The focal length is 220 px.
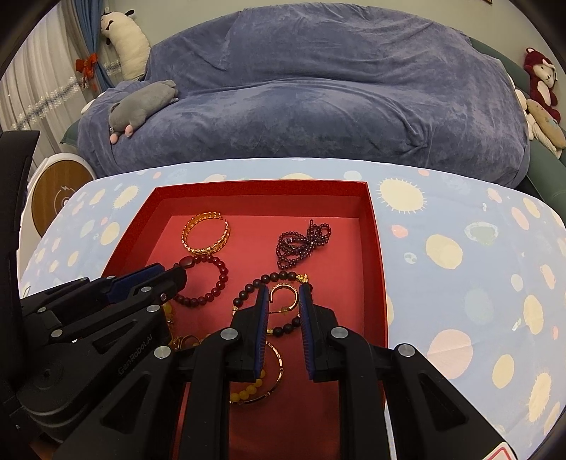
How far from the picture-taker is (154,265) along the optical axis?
0.500 ft

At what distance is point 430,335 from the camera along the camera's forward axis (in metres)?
0.139

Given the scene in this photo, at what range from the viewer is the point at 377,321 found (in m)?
0.123

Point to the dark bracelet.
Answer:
(255, 285)

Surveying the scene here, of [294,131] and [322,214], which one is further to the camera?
[294,131]

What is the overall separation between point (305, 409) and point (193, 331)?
0.368 feet

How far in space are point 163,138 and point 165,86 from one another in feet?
1.619

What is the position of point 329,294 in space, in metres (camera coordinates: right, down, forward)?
(0.038, 0.047, 0.177)

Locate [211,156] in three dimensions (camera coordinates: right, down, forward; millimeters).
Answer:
(-270, -303, 745)

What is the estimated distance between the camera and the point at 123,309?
0.080 m

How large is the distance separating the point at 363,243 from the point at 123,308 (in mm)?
187

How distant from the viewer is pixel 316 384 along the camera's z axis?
132 mm

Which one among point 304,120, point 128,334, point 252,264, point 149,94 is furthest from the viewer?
point 149,94

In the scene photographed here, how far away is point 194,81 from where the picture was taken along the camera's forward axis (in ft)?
3.180

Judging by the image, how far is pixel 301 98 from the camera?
638 millimetres

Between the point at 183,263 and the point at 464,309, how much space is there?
0.282m

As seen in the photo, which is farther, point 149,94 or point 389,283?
point 149,94

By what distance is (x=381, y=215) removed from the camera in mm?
226

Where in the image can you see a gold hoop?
(283,297)
